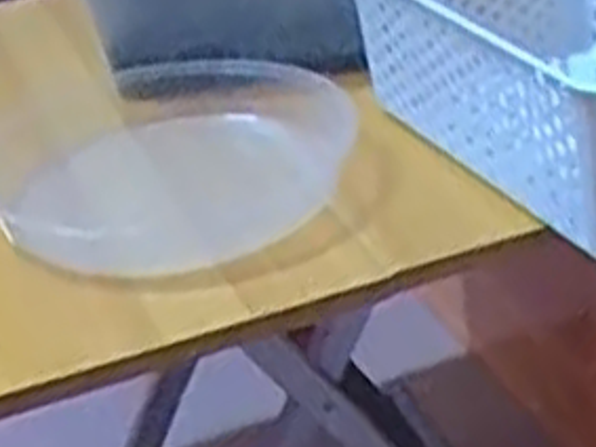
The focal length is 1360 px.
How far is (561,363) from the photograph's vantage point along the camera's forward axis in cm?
131.8

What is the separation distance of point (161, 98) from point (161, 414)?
309 mm

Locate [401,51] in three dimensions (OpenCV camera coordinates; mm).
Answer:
(63, -106, 836)

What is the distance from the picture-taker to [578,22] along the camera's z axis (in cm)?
95.8

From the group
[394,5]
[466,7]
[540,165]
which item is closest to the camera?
[540,165]

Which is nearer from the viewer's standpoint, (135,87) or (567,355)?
(135,87)

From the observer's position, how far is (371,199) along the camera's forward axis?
0.79m

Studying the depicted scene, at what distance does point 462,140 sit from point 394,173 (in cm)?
5.2

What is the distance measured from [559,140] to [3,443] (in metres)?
0.66

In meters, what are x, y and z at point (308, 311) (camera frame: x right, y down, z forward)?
(0.006, 0.046, 0.726)

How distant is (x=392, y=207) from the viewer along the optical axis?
788 mm

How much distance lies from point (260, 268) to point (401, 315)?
71.2 centimetres

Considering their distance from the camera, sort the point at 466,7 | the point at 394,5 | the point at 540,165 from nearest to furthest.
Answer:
the point at 540,165 < the point at 394,5 < the point at 466,7

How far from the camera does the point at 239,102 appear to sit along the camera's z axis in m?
0.94

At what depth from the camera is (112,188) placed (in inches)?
33.49

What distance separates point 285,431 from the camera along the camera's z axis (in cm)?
103.5

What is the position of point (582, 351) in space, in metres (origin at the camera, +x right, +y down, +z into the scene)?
(0.278, 0.125, 1.320)

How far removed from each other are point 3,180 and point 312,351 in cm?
23.6

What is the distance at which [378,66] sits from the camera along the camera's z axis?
851 millimetres

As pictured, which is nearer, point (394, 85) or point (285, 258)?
point (285, 258)

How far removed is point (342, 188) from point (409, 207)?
0.134ft

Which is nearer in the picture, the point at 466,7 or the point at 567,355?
the point at 466,7

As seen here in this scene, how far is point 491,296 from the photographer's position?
4.746ft
